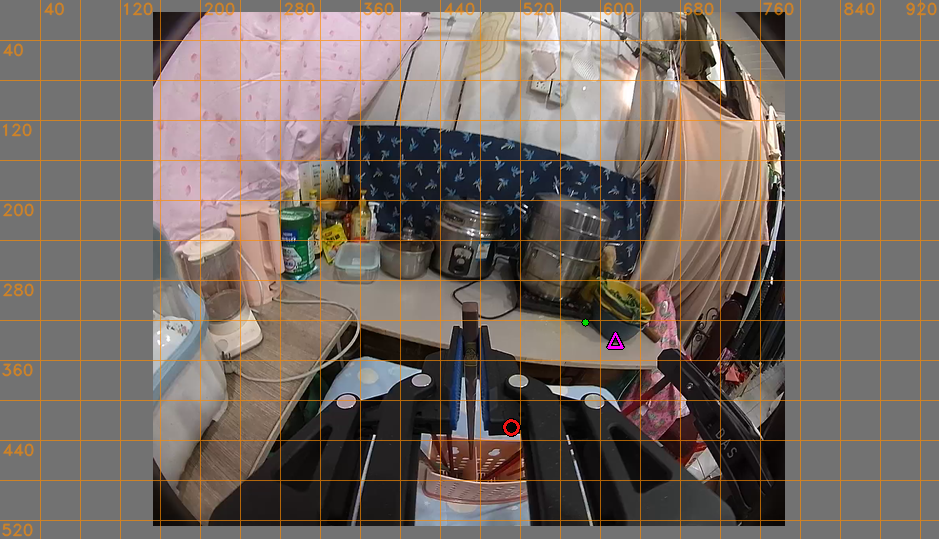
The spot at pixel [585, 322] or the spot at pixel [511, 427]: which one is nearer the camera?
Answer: spot at pixel [511, 427]
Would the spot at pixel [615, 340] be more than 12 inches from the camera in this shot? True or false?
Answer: true
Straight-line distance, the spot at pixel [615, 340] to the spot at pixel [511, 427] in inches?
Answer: 32.3
